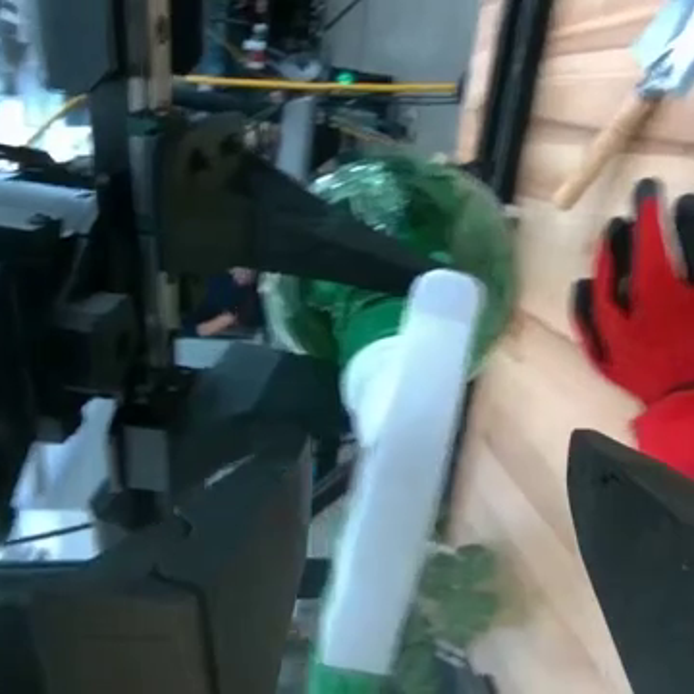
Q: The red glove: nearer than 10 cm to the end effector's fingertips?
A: no
